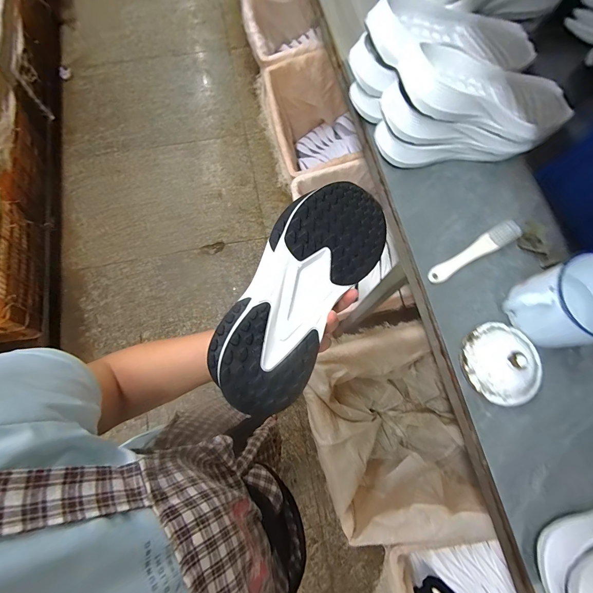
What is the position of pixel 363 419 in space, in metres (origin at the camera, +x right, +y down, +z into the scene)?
(0.210, 0.388, 0.975)

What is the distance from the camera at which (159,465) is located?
23.3 centimetres

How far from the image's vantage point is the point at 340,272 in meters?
0.341

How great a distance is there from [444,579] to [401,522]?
0.838 feet

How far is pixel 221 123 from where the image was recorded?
1661mm

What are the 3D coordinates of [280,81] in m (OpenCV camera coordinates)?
(-0.058, -0.790, 1.139)

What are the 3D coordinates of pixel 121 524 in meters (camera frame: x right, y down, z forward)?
(-0.104, 0.135, 0.183)

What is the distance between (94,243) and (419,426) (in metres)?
1.595

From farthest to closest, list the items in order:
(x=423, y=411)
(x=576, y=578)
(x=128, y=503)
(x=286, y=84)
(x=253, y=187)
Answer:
1. (x=253, y=187)
2. (x=286, y=84)
3. (x=423, y=411)
4. (x=576, y=578)
5. (x=128, y=503)

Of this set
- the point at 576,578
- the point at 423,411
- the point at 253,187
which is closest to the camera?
the point at 576,578

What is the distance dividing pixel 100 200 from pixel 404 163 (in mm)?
1576

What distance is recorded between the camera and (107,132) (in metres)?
1.671

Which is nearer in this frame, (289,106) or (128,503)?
(128,503)

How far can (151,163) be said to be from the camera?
1.629 metres

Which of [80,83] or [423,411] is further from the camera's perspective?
[80,83]

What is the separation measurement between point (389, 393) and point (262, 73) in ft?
3.887

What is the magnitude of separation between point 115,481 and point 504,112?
1.878 feet

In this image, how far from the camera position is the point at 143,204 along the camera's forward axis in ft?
5.093

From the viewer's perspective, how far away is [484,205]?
0.484 m

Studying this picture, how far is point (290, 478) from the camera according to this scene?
1.209 metres

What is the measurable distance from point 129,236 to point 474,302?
60.45 inches

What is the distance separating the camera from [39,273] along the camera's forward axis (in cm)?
126.5

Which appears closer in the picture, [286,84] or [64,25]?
[286,84]
